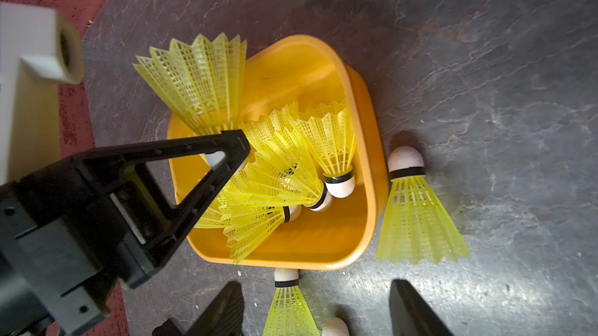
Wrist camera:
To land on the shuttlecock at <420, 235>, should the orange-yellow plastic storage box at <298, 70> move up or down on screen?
down
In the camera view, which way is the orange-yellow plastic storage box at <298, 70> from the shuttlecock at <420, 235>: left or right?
left
